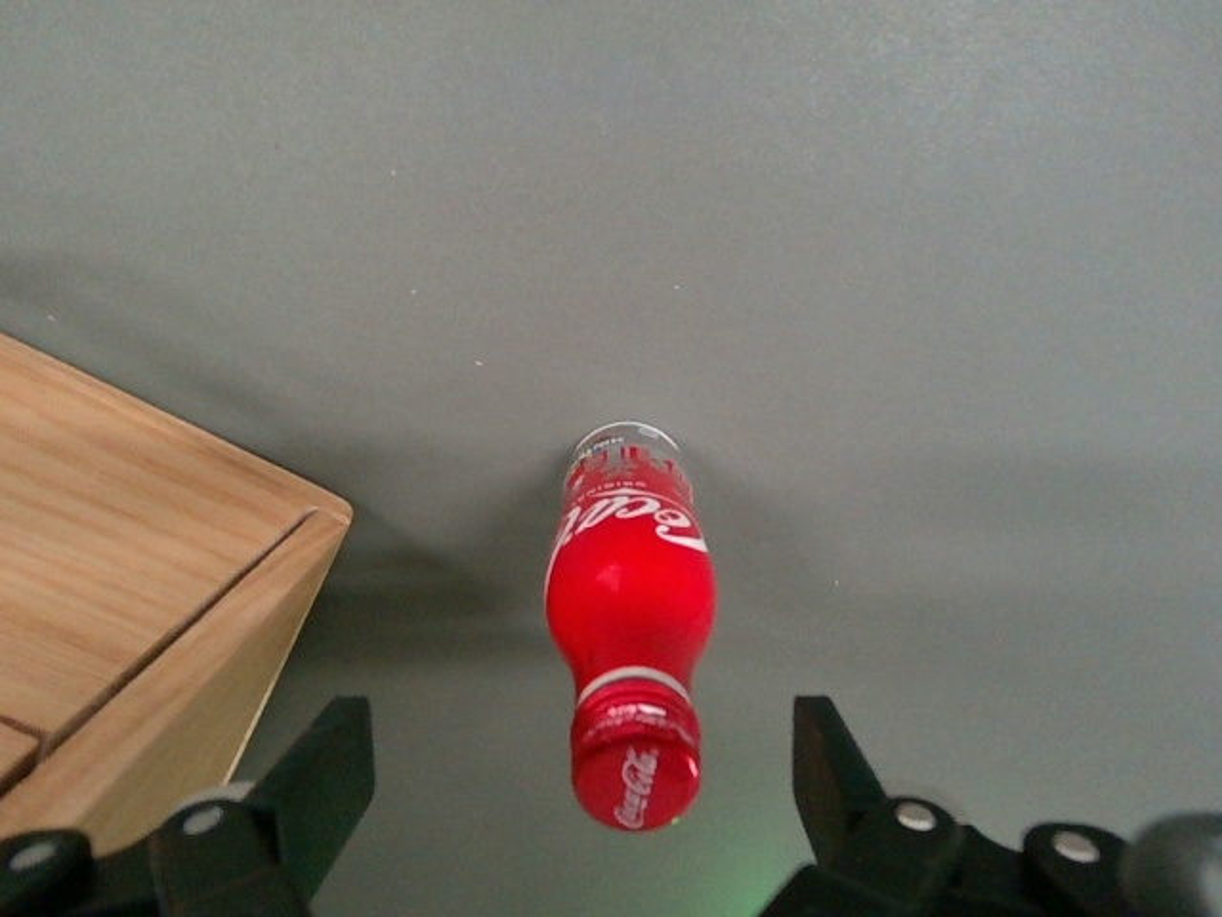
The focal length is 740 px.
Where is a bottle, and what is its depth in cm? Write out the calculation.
Pixel: (631, 572)
Edges: (550, 626), (711, 626)
Span in the image = 711 − 550 = 161 px
True span ≈ 4.5 cm
Depth = focal length × true span ÷ span in the image = 740 × 4.5 ÷ 161 = 20.7 cm
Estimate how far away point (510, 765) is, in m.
0.372
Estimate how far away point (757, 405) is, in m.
0.316
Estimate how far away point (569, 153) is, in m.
0.283
